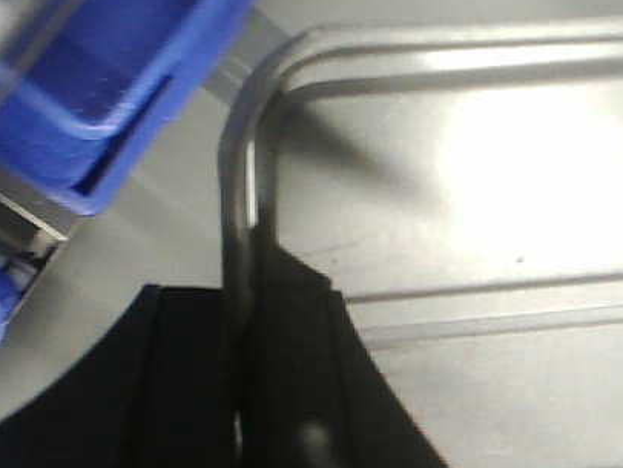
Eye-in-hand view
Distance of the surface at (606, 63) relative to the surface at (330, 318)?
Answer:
3.5 in.
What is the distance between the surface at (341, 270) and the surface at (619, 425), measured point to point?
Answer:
3.2 in.
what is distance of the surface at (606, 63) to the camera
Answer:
6.2 in.
